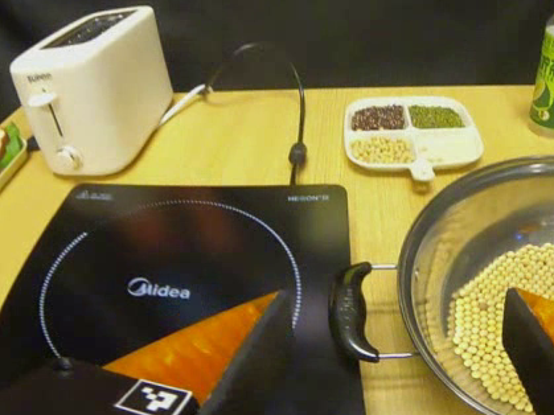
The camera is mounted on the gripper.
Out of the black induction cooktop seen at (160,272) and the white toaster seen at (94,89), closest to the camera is the black induction cooktop.
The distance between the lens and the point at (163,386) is 9 cm.
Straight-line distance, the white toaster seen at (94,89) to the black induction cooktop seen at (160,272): 23 cm.
